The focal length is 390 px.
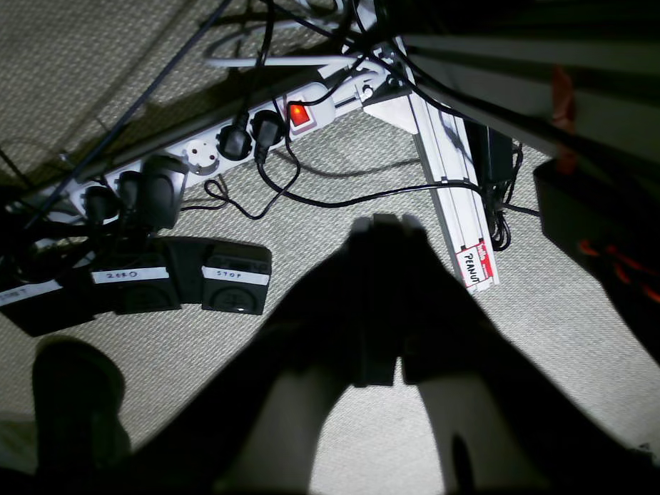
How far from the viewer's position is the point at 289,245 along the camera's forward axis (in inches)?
24.10

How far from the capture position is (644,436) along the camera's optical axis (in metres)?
1.008

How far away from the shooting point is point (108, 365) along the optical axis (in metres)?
0.672

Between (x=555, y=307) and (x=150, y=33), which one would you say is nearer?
(x=150, y=33)

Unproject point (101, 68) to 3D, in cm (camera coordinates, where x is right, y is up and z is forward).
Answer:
(-26.0, 20.6, 48.6)

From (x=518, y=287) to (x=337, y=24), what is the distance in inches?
21.41

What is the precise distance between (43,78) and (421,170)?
47.6 cm

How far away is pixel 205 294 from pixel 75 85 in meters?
0.301

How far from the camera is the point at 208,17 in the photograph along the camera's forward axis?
1.517ft

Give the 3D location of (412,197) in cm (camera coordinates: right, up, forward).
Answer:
(12.8, 7.6, 58.6)

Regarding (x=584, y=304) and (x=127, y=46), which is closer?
(x=127, y=46)

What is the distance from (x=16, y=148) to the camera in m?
0.527

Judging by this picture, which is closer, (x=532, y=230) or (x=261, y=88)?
(x=261, y=88)

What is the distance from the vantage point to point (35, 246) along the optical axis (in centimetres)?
50.6

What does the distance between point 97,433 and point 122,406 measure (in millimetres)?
105

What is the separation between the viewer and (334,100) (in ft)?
1.453

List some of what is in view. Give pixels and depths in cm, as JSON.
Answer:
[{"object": "aluminium frame leg", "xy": [459, 217], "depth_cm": 56.1}, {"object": "white power strip", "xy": [202, 152], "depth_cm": 44.1}]

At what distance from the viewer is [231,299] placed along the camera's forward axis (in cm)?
60.2
